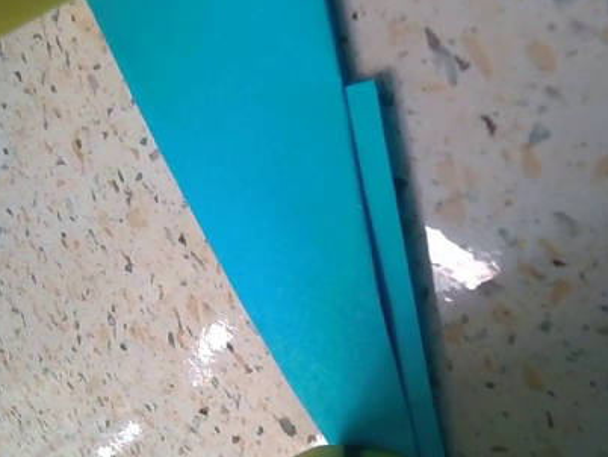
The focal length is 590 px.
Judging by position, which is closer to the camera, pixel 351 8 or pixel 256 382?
pixel 351 8

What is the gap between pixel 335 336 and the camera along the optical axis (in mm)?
87

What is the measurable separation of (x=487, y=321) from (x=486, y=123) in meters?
0.024

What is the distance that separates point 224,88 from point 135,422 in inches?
3.34

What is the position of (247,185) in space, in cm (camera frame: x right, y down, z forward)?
(-0.8, -0.6, 9.1)

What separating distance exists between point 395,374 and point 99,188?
2.81 inches

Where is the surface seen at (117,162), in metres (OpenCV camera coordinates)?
(-0.034, -0.012, 0.113)

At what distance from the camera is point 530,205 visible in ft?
0.206

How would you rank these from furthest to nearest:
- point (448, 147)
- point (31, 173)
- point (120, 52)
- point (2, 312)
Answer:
point (2, 312) > point (31, 173) > point (120, 52) > point (448, 147)

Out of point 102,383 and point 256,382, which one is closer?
point 256,382

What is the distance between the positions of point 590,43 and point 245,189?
5.2 centimetres

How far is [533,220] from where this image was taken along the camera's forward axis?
63 mm

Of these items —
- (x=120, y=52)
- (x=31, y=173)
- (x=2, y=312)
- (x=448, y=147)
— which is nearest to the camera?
(x=448, y=147)

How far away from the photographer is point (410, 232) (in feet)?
0.243

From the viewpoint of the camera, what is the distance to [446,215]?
70mm

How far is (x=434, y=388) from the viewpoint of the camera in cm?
7.7

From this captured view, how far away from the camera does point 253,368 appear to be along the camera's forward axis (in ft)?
0.336

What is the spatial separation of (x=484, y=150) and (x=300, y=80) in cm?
2.7

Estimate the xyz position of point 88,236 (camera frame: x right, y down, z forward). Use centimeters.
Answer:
(-4.5, 0.2, 12.8)

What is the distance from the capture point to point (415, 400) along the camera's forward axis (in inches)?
3.11

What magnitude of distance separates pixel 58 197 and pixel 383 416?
8.7cm

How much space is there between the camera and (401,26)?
2.68 inches

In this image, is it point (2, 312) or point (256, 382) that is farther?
point (2, 312)
